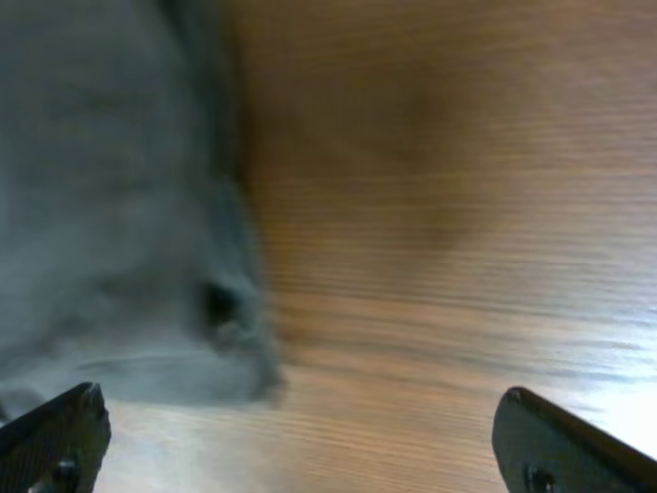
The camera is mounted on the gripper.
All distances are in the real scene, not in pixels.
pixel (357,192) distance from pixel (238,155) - 43 millimetres
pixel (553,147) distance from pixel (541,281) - 38 millimetres
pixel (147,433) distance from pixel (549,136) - 200 millimetres
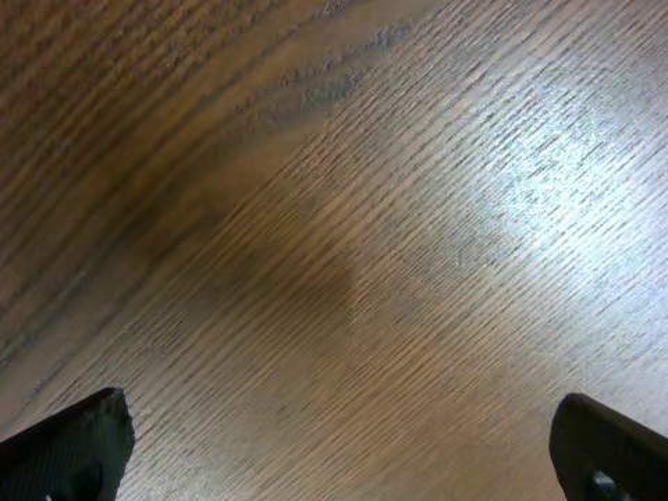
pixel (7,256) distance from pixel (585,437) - 130 millimetres
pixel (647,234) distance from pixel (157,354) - 150 millimetres
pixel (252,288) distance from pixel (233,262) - 9 millimetres
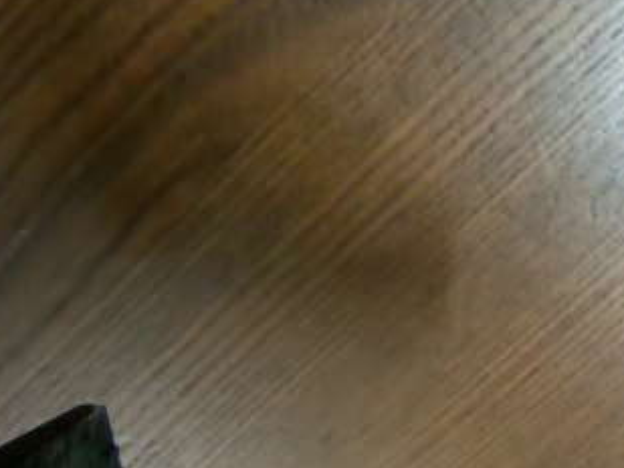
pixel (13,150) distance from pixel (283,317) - 52 millimetres
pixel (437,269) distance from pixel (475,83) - 35 millimetres
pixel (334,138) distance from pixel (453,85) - 22 millimetres
